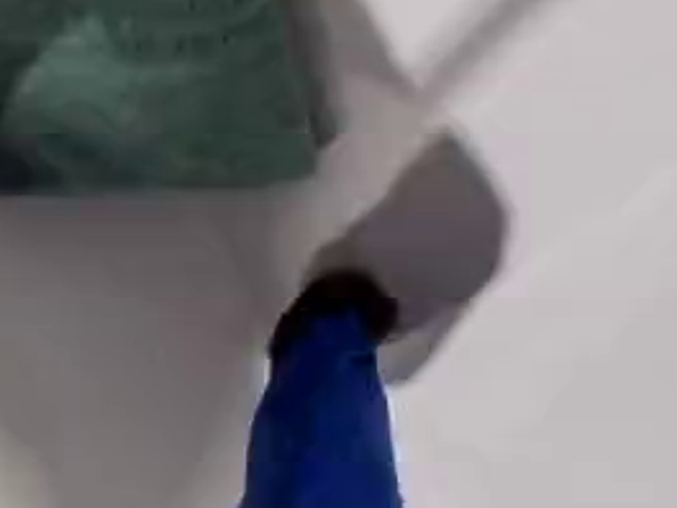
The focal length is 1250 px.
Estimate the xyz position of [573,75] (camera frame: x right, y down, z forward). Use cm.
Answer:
(2.7, -2.0, 14.8)

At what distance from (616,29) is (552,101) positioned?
0.011 meters

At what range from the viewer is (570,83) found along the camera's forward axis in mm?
149

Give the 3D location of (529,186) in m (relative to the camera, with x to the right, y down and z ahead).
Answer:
(0.023, -0.008, 0.157)

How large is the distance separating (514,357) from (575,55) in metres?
0.044

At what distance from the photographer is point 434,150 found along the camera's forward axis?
0.156 meters

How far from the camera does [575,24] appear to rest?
145 millimetres

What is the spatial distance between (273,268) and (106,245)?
0.023 metres

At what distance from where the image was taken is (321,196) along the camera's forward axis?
0.162 meters

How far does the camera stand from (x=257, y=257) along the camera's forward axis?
16.9 centimetres

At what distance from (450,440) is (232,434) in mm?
33

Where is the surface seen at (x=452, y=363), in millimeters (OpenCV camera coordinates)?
(16, 15, 174)

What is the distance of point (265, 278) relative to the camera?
0.171 meters

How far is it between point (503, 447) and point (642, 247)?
0.039m

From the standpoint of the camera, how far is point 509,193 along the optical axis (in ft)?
0.519

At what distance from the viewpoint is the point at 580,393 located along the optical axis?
0.173m

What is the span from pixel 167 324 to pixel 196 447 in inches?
0.94

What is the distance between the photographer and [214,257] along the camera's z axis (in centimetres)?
17.0
